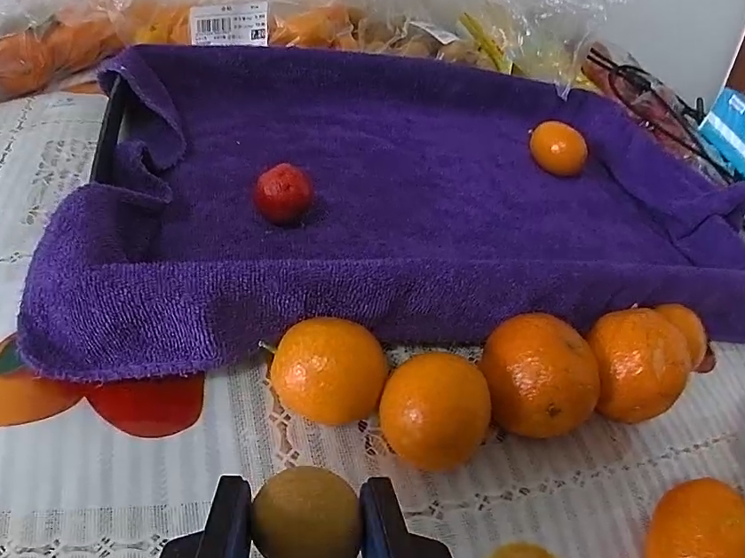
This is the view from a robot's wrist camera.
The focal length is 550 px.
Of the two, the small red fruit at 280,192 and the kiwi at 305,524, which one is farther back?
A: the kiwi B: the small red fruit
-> B
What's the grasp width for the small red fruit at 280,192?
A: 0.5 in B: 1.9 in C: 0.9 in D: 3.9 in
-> C
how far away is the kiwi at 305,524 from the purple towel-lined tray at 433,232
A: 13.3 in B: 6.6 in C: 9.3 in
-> B
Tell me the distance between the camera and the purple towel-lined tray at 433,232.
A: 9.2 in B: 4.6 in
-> A
